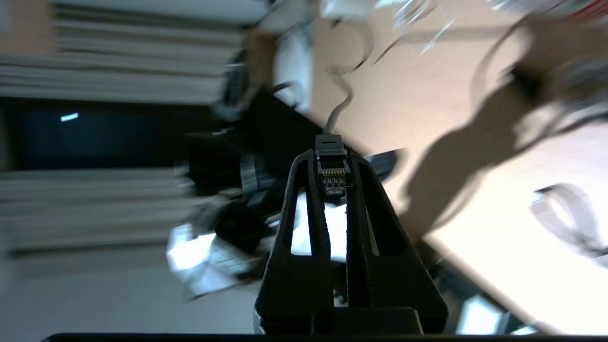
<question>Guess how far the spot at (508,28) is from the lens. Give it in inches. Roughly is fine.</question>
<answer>Approx. 16 in.</answer>
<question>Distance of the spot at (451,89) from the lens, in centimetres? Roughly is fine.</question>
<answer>Approx. 50 cm.</answer>
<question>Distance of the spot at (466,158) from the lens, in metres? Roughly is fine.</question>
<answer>Approx. 0.48 m.</answer>
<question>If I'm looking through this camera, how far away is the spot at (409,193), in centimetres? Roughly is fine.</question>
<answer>Approx. 64 cm.</answer>
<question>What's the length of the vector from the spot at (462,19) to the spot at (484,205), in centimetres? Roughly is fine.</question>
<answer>Approx. 29 cm.</answer>
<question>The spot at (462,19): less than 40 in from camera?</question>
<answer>Yes.</answer>
